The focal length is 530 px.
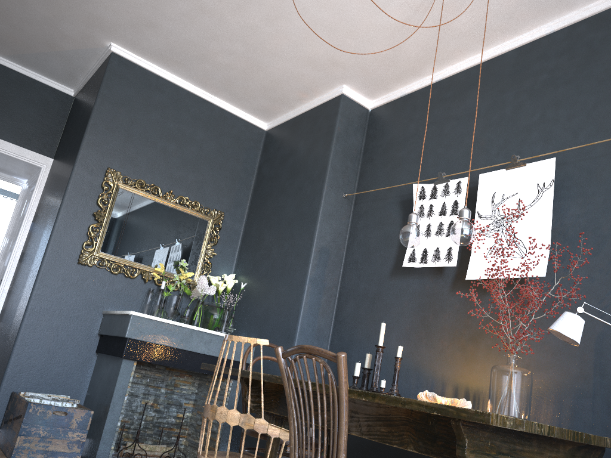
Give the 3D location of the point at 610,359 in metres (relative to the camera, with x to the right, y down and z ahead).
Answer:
(1.33, 0.53, 2.31)

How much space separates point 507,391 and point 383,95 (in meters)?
2.61

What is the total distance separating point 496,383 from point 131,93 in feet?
11.4

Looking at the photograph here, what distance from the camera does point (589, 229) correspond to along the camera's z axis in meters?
2.56

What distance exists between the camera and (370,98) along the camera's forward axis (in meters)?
4.24

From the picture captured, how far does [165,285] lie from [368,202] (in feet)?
5.68

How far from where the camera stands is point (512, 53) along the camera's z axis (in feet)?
10.9

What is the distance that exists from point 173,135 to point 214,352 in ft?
6.12

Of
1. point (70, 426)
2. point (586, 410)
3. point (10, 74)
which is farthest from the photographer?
point (10, 74)

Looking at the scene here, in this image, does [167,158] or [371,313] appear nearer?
[371,313]

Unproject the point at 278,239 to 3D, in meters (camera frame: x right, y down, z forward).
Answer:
(-0.22, 0.02, 4.23)

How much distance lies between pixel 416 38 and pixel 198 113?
2029 millimetres

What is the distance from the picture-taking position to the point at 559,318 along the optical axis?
1.97 meters

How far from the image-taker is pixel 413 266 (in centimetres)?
326

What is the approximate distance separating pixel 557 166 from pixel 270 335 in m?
2.21

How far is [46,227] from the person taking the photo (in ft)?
13.2

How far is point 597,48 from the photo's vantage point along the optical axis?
9.33ft

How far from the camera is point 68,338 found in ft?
12.4

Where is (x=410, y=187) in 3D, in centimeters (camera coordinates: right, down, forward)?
(73, -34, 365)

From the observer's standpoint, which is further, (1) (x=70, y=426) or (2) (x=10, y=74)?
(2) (x=10, y=74)

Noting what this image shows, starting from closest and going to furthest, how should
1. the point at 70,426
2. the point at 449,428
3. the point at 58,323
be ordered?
1. the point at 449,428
2. the point at 70,426
3. the point at 58,323

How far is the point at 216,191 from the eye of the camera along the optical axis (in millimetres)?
4633
